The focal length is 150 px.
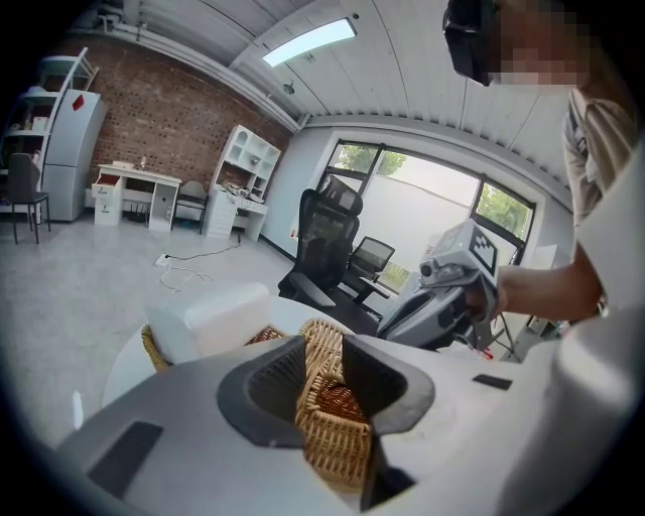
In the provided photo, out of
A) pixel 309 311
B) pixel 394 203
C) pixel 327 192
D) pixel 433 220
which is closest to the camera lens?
pixel 309 311

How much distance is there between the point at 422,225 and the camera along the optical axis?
2062 millimetres

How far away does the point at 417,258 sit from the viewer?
2104 mm

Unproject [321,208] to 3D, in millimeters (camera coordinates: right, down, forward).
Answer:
(-13, -293, 872)

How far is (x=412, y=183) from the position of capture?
211.4cm

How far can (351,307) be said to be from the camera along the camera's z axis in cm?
99.4

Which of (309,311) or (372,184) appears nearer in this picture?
(309,311)

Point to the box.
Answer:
[332,424]

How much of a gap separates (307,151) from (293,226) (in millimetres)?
1603

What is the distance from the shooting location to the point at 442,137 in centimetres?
147.3

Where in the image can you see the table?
[126, 365]

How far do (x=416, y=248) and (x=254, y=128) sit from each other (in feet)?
12.21

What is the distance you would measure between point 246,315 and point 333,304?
0.43 meters

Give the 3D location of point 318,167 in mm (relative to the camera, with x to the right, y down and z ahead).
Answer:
(-102, -1756, 2713)

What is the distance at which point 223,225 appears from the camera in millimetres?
2319

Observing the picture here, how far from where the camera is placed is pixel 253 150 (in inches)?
94.15

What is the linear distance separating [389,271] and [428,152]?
6.738ft

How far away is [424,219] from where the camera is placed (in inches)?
80.49

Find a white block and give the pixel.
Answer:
(207, 316)
